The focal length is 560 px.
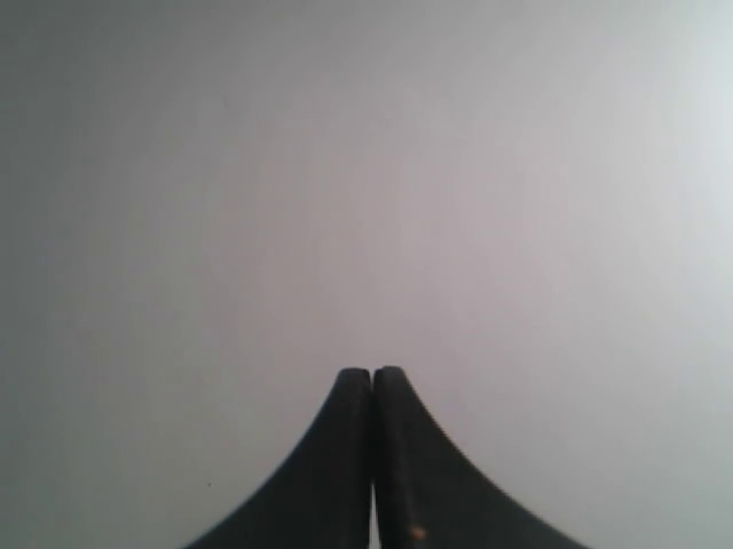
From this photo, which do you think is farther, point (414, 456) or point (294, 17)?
point (294, 17)

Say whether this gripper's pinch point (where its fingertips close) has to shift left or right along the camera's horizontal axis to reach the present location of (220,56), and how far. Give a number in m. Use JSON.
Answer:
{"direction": "left", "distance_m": 0.129}

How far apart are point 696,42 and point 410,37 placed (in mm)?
237

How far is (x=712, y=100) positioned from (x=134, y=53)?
19.42 inches

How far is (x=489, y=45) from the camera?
0.487 metres

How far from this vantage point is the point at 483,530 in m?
0.063

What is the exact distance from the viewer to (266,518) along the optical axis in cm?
6.7

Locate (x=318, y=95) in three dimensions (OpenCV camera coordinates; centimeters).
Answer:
(-4.0, -13.4, 48.9)

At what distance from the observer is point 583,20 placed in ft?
1.591

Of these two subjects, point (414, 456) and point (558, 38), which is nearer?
point (414, 456)

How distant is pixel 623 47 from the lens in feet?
1.569

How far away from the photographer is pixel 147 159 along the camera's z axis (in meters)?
0.490

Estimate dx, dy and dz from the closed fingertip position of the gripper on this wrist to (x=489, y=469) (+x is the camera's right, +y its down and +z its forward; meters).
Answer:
(0.092, 0.132, 0.309)

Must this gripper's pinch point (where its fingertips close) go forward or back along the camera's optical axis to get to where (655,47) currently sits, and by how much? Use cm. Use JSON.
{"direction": "forward", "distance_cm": 35.6}

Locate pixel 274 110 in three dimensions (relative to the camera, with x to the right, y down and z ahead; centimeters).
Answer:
(-7.8, -12.2, 49.0)

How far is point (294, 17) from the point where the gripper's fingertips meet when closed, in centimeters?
45.6

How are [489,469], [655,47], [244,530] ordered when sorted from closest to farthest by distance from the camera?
[244,530] → [489,469] → [655,47]

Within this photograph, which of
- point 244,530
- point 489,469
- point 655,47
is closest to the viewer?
point 244,530

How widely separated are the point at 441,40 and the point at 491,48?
44mm

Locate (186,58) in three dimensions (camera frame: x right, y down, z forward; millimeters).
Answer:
(-158, -170, 504)

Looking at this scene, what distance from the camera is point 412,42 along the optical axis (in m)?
0.491

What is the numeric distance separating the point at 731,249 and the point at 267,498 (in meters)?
0.477

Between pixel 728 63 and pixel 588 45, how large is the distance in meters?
0.113

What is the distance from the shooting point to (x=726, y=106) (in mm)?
462

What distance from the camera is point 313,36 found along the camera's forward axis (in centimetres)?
49.8

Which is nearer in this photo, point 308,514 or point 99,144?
point 308,514

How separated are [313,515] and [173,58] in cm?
50.9
